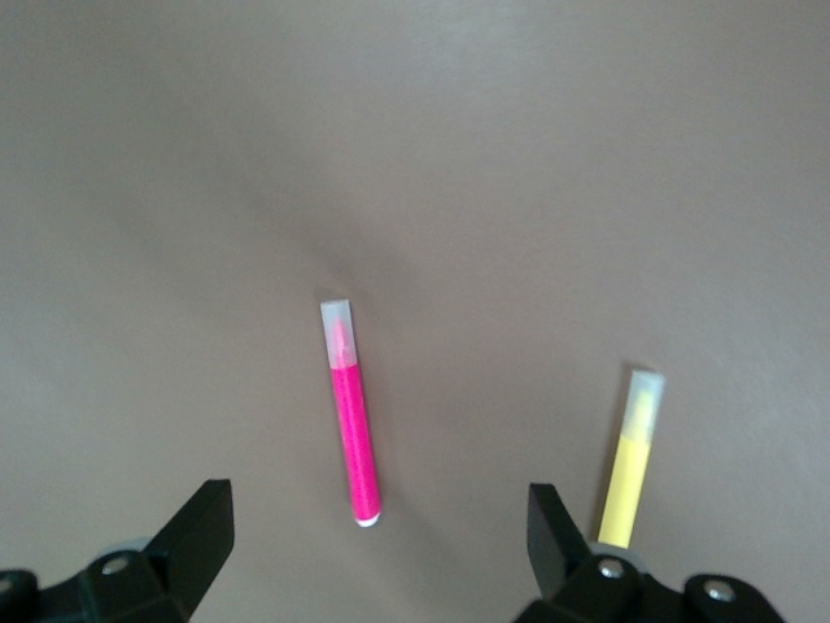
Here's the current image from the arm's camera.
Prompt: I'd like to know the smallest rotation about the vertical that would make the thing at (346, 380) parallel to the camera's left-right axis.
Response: 82 deg

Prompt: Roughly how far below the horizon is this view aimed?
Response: 75 deg

